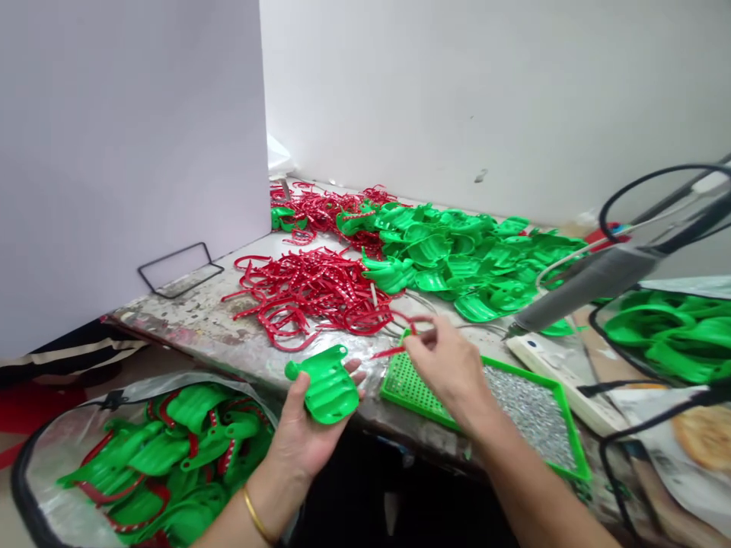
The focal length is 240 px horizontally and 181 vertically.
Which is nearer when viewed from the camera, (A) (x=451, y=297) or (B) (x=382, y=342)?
(B) (x=382, y=342)

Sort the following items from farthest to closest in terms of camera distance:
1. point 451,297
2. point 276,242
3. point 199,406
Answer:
point 276,242 → point 451,297 → point 199,406

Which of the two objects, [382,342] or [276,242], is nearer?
[382,342]

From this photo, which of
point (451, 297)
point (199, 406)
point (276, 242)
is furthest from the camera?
point (276, 242)

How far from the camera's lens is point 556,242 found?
0.946m

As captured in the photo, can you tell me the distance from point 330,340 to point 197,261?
0.382 m

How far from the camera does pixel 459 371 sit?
260mm

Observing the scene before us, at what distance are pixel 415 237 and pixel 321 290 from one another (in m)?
0.336

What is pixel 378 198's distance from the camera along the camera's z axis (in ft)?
3.706

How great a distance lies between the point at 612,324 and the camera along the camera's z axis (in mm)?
637

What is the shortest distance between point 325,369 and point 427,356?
5.88 inches

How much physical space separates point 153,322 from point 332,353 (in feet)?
1.107

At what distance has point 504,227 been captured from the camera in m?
0.920

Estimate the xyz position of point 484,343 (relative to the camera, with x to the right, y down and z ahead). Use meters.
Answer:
(0.229, 0.182, 0.519)

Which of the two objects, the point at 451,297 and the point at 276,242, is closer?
the point at 451,297

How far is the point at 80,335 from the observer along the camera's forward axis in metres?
0.449

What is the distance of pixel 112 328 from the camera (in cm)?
47.8

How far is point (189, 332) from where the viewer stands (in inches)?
14.76

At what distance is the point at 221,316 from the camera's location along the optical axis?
1.376ft

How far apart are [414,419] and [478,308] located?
32.8cm

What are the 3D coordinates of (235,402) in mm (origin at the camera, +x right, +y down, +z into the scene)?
(-260, 343, 445)

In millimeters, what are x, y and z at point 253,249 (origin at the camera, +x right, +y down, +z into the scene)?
(-313, -92, 623)

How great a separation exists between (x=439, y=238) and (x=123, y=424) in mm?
861
